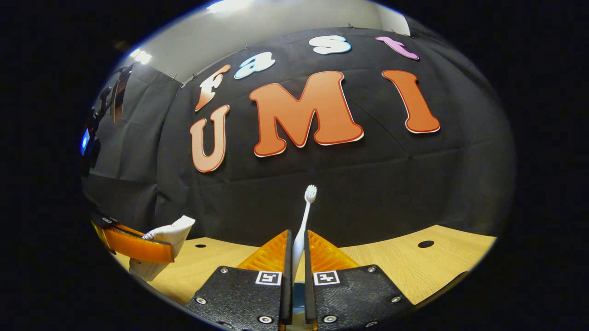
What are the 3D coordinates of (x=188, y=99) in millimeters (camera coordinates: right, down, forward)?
(-704, -628, 706)

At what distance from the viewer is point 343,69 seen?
1.265 feet

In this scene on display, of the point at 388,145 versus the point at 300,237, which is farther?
the point at 388,145

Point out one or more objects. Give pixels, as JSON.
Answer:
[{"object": "toothbrush", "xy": [305, 216]}, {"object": "toothpaste tube", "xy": [170, 231]}, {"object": "cup", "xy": [298, 294]}]

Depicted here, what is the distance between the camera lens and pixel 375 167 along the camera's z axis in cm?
40.3

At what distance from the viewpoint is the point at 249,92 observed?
0.534m

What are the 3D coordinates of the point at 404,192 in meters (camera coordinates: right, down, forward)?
(0.352, 0.045, 0.378)

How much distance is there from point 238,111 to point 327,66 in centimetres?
42.0

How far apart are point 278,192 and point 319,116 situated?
321mm

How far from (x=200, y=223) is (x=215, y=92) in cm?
81.9

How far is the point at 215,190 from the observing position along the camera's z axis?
0.627 meters

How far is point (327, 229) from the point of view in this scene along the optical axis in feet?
1.537

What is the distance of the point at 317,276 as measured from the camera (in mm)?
68

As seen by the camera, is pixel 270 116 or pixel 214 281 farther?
pixel 270 116

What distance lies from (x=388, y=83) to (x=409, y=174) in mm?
360

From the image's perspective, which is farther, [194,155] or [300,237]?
[194,155]

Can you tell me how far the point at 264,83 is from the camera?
19.87 inches

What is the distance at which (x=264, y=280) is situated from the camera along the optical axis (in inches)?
2.51
